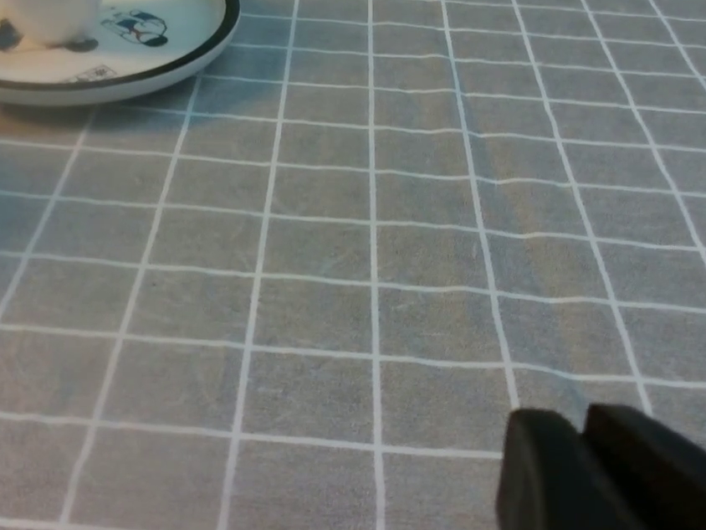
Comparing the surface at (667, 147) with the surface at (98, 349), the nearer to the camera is the surface at (98, 349).
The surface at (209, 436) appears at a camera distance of 24.9 cm.
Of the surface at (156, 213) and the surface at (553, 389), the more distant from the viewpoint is the surface at (156, 213).
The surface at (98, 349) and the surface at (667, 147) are 29.9 cm apart.
